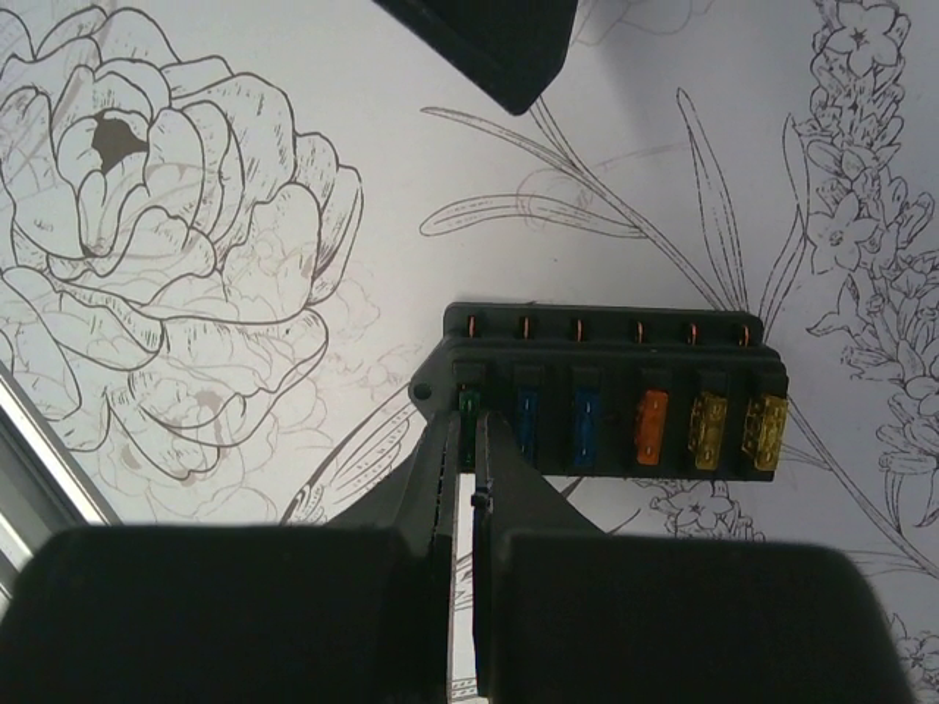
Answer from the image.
What is the true 3D distance from the green fuse at pixel (470, 405) to the fuse box at pixel (615, 365) (centimeters)? Format: JSON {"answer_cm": 4.0}
how long is the fuse box
(in centimeters) Format: JSON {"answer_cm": 10.2}
How much jaw opening does the fuse box require (centimeters)? Format: JSON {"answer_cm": 4.7}
I want to know how far the green fuse is from the camera. (in centimeters) Format: JSON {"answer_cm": 14.7}
